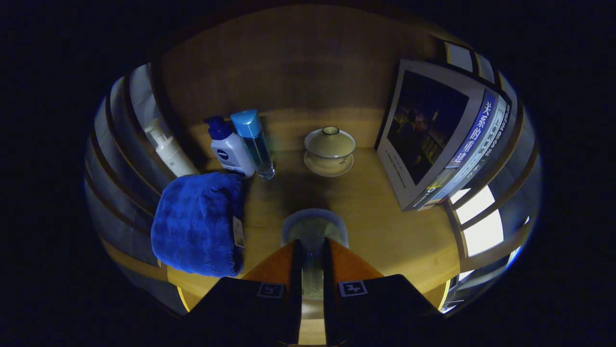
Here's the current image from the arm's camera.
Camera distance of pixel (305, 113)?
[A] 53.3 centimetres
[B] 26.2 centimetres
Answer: B
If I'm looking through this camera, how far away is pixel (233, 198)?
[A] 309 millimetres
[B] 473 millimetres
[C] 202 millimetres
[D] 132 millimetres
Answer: C
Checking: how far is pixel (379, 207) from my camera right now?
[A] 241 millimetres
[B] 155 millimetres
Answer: A
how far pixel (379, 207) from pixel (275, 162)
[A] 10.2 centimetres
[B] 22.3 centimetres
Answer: B
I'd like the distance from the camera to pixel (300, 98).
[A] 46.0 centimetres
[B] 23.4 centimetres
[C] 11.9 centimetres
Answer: B
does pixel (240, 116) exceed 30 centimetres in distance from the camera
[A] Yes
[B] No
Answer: B
